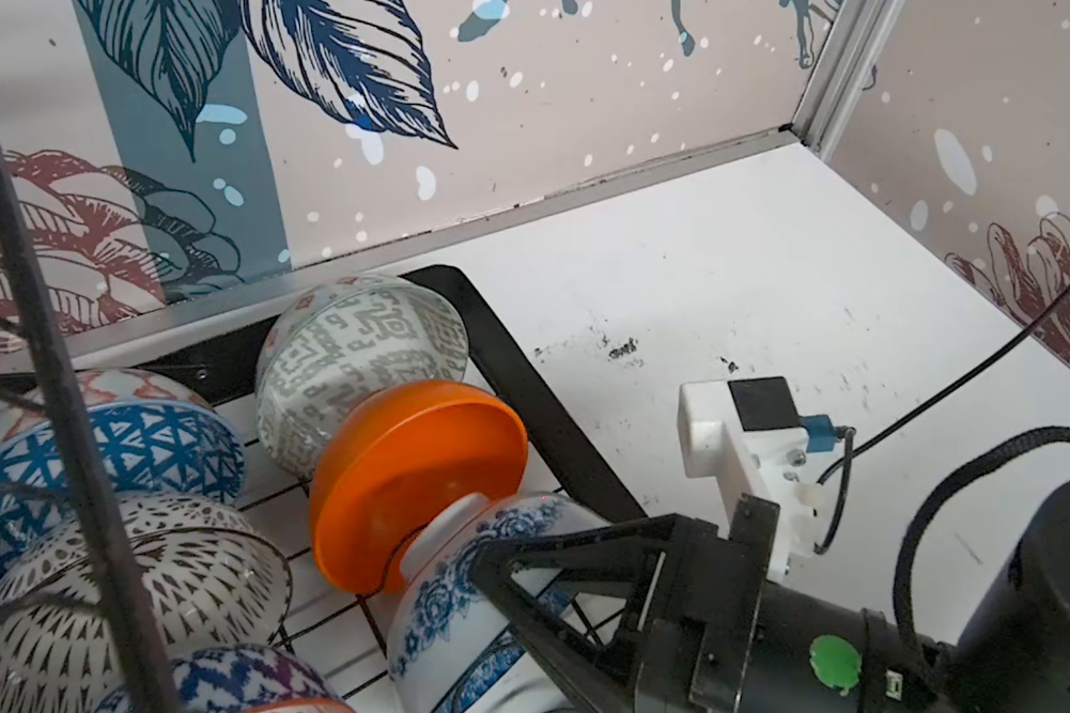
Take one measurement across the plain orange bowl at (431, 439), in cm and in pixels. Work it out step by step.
Actual size ~ 10.5 cm
Edges: (314, 552), (496, 398)
Apparent size = sqrt((496 - 314)**2 + (552 - 398)**2) = 238 px
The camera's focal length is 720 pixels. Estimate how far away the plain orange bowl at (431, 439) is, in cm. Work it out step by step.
Depth = focal length * actual size / apparent size = 720 * 10.5 / 238 = 31.8 cm
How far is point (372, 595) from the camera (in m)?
0.362
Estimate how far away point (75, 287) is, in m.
0.468
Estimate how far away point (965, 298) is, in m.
0.625
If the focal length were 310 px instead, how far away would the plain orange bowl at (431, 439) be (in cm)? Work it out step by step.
Depth = focal length * actual size / apparent size = 310 * 10.5 / 238 = 13.7 cm
